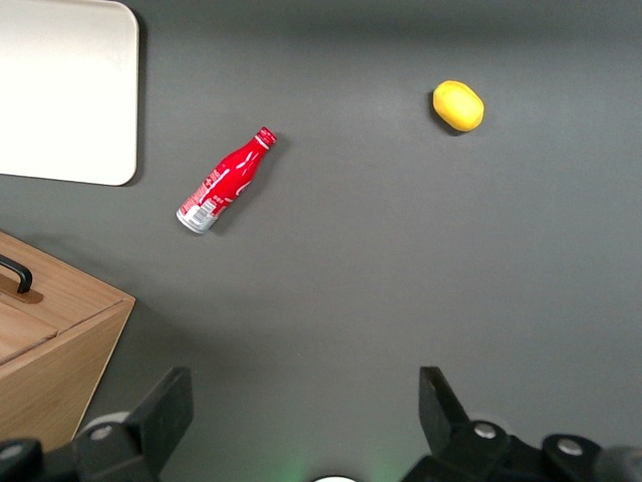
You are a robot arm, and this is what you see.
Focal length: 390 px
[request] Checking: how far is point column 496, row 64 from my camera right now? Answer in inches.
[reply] Close to 23 in.
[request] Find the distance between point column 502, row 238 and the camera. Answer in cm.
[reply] About 62 cm from the camera.
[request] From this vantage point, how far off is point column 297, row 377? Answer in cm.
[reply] Point column 297, row 377 sits about 65 cm away.
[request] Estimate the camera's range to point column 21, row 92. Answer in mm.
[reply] Its depth is about 588 mm.
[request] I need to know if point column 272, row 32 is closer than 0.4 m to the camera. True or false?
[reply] false
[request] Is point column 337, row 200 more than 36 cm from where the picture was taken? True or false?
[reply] true
